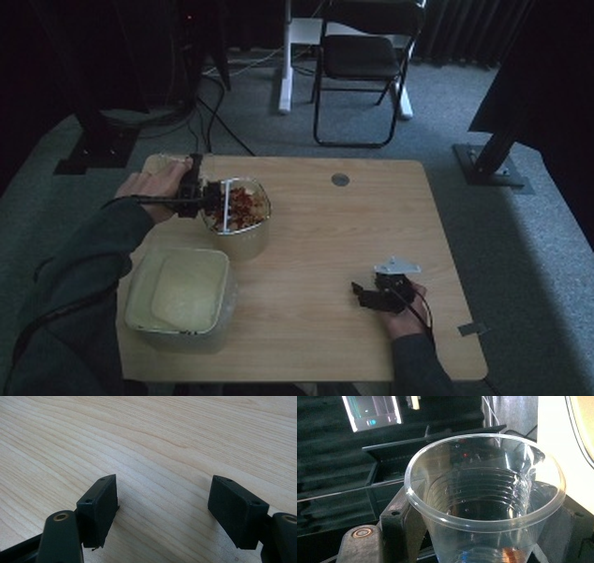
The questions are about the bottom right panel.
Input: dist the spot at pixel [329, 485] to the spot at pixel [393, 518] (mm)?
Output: roughly 2244 mm
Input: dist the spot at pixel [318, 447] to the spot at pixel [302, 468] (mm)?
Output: roughly 255 mm
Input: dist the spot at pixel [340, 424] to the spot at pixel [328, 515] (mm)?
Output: roughly 917 mm
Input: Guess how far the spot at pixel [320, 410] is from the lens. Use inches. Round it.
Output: roughly 72 in
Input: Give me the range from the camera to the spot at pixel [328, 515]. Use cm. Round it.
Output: roughly 211 cm
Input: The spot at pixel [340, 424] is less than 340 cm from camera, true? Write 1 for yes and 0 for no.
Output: 1
